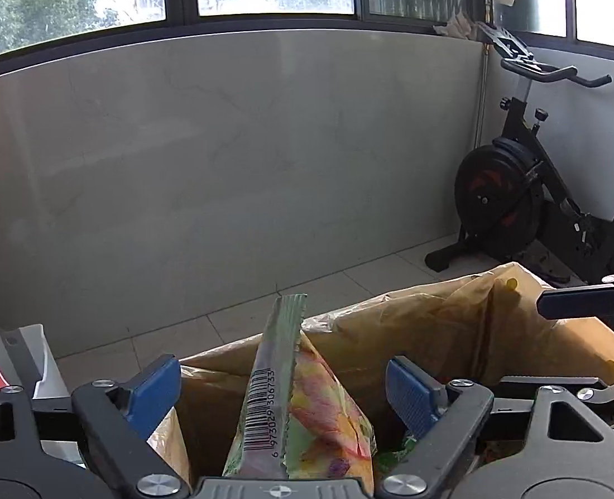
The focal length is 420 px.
Question: Need to know how much deeper the exercise bike at pixel [541, 197] is than the open brown paper bag at pixel [430, 321]. Report lengths in m.
Answer: That's about 1.11 meters.

Question: Checking: how far is the surface at [376, 124] from my camera right now in m?
Answer: About 1.58 meters.

Question: From this vantage point, how far off is the surface at [438, 43] in m?
Answer: I'd estimate 1.57 meters.

Question: Which object has the greater depth, the surface at [150, 121] or the surface at [294, 23]?
Answer: The surface at [294, 23] lies farther out.

Question: How far into the scene is the surface at [305, 82], counting from the camera in m?
Answer: Roughly 1.37 meters.

